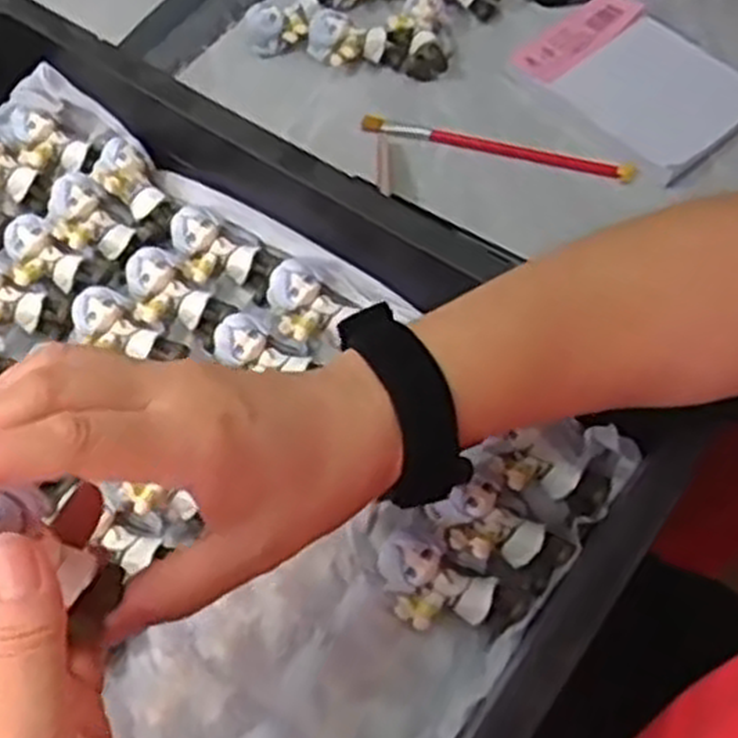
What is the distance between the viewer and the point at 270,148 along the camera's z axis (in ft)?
1.502

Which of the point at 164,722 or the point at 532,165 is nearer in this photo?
the point at 164,722

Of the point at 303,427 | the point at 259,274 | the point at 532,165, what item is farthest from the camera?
the point at 532,165

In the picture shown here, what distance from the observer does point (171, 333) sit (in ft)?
1.554

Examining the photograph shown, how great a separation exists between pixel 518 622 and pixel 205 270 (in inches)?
9.03

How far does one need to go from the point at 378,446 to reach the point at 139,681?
16.5 cm

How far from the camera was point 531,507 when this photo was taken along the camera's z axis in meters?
0.433

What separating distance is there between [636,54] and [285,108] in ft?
0.693

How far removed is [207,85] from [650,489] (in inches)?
15.13

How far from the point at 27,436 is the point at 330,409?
4.04 inches

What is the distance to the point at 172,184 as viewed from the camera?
50.7 cm

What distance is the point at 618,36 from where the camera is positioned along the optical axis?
57.0 cm

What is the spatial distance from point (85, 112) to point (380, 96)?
0.184m

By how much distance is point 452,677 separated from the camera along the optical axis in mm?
392

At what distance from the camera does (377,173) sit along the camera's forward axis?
0.550m

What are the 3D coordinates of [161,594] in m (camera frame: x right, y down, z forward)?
(-0.065, 0.071, 0.287)

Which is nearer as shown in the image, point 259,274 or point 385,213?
point 385,213

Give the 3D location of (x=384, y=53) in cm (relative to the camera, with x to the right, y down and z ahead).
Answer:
(0.9, -20.1, 59.3)

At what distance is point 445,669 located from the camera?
15.48 inches

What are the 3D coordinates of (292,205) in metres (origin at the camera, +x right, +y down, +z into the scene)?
(-0.040, -0.085, 0.479)

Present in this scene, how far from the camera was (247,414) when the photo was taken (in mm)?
280

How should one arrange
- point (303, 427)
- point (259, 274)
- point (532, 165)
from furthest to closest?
point (532, 165), point (259, 274), point (303, 427)

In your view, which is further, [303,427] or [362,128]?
[362,128]
